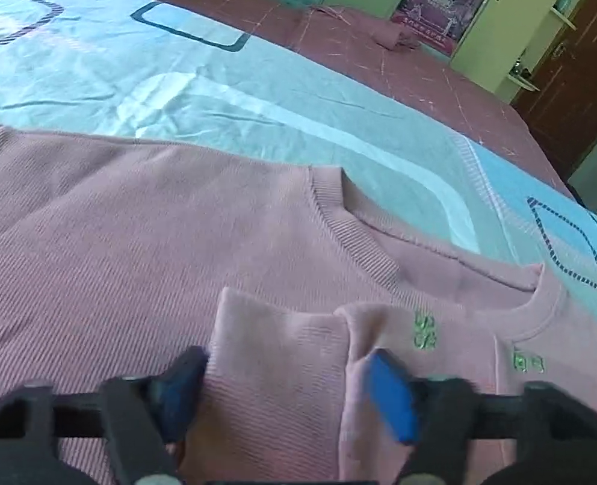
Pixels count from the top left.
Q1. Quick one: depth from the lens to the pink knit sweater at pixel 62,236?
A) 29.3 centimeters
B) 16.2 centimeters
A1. B) 16.2 centimeters

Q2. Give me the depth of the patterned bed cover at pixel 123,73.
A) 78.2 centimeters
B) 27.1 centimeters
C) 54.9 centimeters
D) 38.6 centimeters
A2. B) 27.1 centimeters

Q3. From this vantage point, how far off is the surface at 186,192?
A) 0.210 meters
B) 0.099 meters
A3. A) 0.210 meters

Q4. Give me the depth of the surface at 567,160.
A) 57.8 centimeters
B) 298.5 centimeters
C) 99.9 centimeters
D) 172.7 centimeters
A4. B) 298.5 centimeters

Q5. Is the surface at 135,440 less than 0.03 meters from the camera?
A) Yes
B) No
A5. B) No

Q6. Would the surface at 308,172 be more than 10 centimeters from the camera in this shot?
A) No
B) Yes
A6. B) Yes

